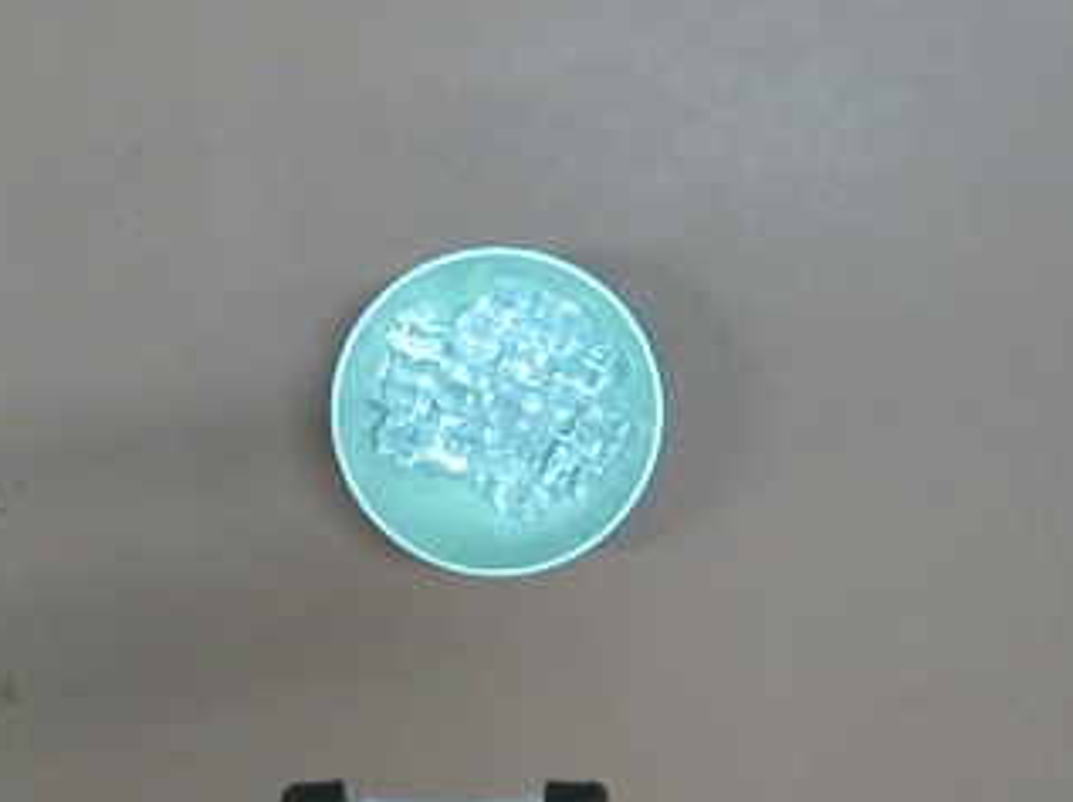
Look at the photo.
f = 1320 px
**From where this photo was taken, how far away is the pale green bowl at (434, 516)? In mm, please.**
557 millimeters

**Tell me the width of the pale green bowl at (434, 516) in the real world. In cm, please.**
13.4 centimeters

